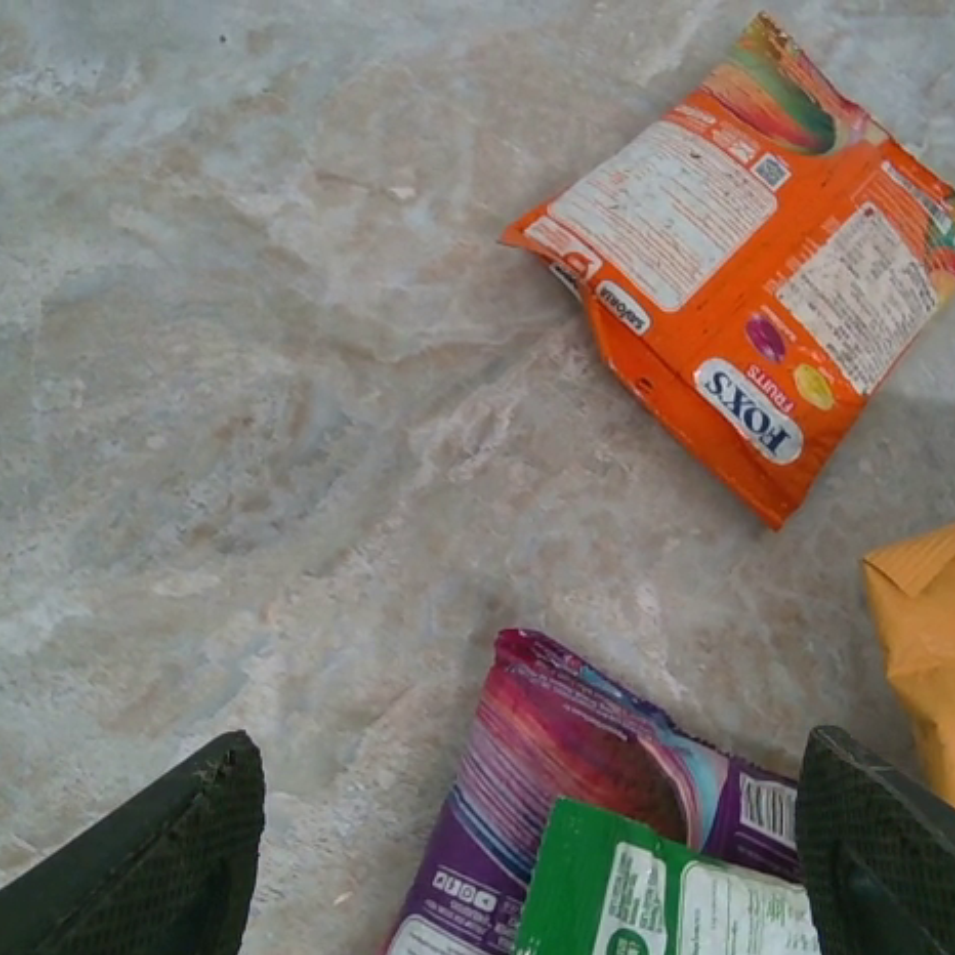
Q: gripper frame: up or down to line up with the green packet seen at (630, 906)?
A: For pointing at the green packet seen at (630, 906), the required vertical shift in the gripper frame is down.
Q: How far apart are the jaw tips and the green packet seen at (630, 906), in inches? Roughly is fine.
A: My estimate: 4 inches.
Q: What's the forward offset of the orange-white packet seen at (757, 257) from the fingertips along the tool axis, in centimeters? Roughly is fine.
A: The orange-white packet seen at (757, 257) is 22 centimeters ahead.
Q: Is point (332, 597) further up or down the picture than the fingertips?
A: In the picture, point (332, 597) appears further up.
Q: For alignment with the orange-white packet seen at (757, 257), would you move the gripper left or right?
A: My answer: right.
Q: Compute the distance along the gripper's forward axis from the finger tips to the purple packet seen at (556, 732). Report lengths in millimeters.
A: Something like 87 millimeters.
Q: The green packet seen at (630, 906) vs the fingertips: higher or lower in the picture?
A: The green packet seen at (630, 906) is lower in the picture.
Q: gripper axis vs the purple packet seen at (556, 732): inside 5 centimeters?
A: nope
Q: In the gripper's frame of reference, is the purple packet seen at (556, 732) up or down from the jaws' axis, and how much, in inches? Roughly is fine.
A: The gripper's vertical error to the purple packet seen at (556, 732), expressed in its own frame, is 3 inches down.
